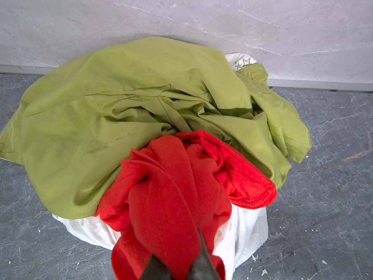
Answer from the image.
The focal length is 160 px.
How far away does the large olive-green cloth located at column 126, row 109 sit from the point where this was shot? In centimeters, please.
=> 22 centimeters
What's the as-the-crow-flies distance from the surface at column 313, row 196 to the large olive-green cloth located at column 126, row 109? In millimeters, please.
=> 384 millimeters
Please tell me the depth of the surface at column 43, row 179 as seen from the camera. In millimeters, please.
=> 199 millimeters
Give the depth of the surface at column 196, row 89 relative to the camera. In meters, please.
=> 0.22 meters
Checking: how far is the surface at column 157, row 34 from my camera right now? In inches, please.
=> 12 inches
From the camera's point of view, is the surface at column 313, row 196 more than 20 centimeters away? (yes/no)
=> yes
